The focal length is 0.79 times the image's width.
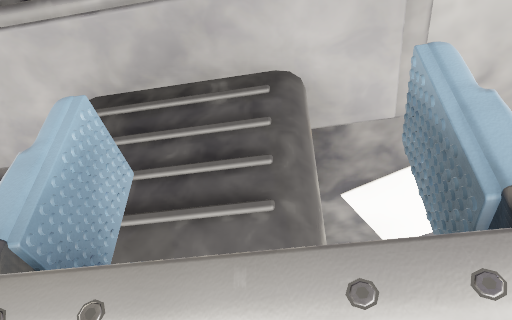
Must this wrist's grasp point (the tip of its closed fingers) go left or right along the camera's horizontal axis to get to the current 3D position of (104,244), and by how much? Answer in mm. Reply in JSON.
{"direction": "left", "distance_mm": 45}

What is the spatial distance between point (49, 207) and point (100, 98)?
0.305 m

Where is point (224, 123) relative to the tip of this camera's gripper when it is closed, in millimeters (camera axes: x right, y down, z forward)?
(-24, -15, 189)

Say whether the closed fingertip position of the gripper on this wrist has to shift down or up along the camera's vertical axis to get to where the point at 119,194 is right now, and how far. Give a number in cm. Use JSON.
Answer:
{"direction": "down", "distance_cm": 2.5}

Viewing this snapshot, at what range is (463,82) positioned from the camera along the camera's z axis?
0.096m

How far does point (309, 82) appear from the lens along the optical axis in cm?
37.4

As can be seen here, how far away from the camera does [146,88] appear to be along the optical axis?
14.89 inches

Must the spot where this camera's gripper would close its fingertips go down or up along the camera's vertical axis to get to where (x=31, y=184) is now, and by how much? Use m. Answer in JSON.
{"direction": "down", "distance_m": 0.019}

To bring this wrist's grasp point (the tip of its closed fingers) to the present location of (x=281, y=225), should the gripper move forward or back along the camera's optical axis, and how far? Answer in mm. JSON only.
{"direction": "forward", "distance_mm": 124}

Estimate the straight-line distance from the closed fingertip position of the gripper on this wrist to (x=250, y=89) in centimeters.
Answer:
21.7

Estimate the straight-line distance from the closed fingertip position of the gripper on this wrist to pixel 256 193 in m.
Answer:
0.148

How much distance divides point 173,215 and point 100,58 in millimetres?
171

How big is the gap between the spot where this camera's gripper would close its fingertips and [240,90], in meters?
0.219

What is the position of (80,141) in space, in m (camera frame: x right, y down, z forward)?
(-0.050, -0.005, 0.117)

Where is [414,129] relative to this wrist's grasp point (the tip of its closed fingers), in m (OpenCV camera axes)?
(0.047, 0.004, -0.013)

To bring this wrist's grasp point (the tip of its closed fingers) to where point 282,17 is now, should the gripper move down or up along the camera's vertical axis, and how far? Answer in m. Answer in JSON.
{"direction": "up", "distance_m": 0.100}

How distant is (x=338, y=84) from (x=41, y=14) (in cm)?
25.8

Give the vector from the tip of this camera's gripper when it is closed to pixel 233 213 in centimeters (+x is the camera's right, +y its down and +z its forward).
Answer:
(-1.3, 4.8, 13.2)

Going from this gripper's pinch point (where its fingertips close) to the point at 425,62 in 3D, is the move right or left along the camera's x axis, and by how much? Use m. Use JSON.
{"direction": "right", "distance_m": 0.044}

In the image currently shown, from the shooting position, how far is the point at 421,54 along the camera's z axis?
0.351 ft
